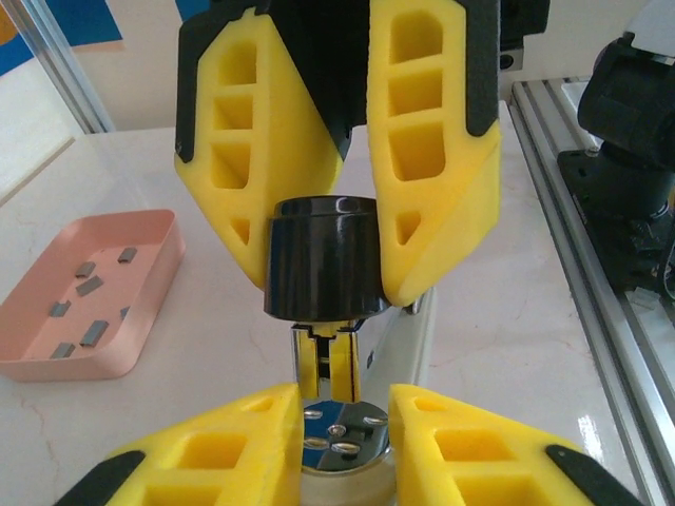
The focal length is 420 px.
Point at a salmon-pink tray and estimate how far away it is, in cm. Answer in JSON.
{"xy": [148, 226], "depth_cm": 44.5}
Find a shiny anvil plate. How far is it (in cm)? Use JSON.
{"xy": [338, 438], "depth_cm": 9.2}
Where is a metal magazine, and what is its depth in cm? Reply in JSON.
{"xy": [329, 363], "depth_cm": 8.8}
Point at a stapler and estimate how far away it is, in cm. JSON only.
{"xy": [322, 257], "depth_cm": 8.1}
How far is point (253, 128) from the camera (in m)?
0.10
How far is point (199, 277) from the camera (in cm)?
41.6
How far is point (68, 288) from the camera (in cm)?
43.0
